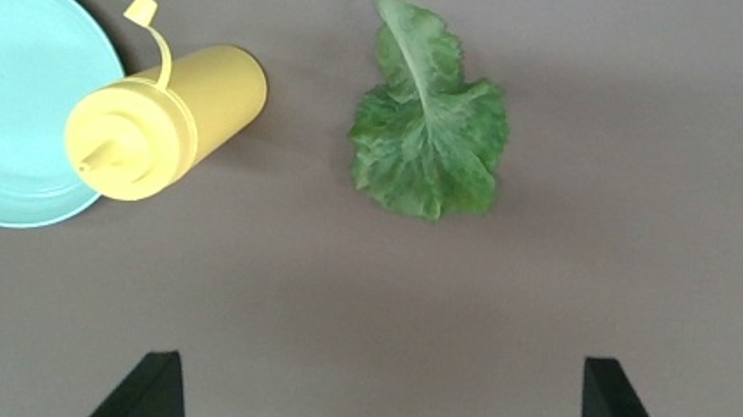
closer_to_gripper the leaf at x=426, y=136 or the smooth yellow squeeze bottle at x=141, y=131	the smooth yellow squeeze bottle
